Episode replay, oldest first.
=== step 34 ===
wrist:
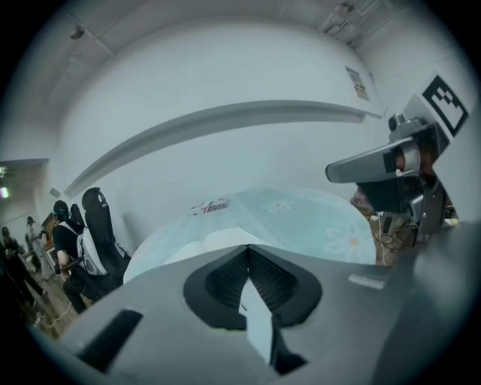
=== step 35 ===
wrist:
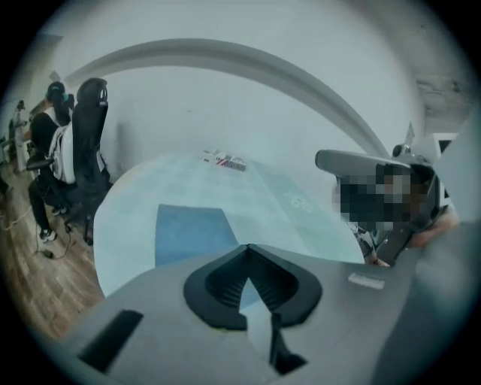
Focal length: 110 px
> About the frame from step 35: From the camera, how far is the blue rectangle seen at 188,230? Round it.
Approx. 0.21 metres.
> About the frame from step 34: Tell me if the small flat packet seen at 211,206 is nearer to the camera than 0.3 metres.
No.
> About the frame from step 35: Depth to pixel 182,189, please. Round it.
Approx. 0.32 metres.
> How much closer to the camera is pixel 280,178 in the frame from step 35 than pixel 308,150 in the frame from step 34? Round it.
0.34 metres.
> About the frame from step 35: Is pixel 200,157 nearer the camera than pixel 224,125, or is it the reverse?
Pixel 200,157.
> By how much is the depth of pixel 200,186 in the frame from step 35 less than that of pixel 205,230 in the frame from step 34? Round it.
0.10 metres.
